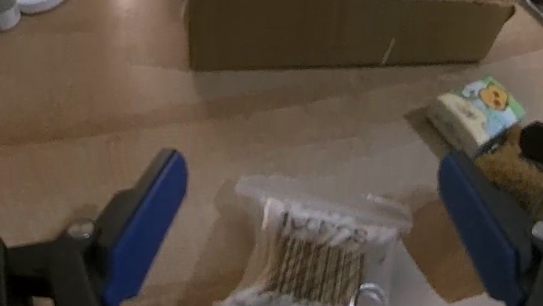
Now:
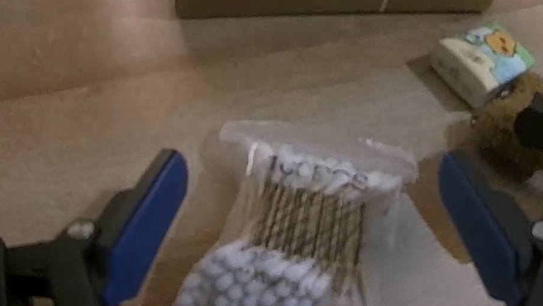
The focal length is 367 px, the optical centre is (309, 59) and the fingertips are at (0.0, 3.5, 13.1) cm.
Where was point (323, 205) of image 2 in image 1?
[329, 255]
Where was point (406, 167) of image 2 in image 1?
[402, 219]
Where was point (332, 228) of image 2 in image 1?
[336, 275]
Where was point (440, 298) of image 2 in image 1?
out of view
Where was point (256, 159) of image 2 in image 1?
[270, 215]
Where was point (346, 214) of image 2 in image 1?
[348, 263]
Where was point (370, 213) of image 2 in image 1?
[369, 261]
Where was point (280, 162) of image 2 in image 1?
[291, 218]
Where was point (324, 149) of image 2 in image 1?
[329, 203]
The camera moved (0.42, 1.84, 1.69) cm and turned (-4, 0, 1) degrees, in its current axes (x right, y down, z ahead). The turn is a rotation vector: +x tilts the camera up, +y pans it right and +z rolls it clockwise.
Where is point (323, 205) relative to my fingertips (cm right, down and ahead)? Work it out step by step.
Same point in image 1: (329, 255)
Lens distortion: too large to triangulate
Estimated depth ≈ 11.7 cm
Right of the camera ≈ 0.5 cm
Down from the camera ≈ 4.9 cm
Offset = (right, down, depth) − fingertips = (0.5, 4.9, 11.7) − (0.0, 3.5, 13.1) = (0.5, 1.4, -1.4) cm
Between the fingers? maybe
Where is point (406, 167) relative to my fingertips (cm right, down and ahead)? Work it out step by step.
Same point in image 1: (402, 219)
Lens distortion: too large to triangulate
Estimated depth ≈ 14.9 cm
Right of the camera ≈ 4.2 cm
Down from the camera ≈ 4.7 cm
Offset = (right, down, depth) − fingertips = (4.2, 4.7, 14.9) − (0.0, 3.5, 13.1) = (4.2, 1.2, 1.8) cm
Between the fingers? maybe
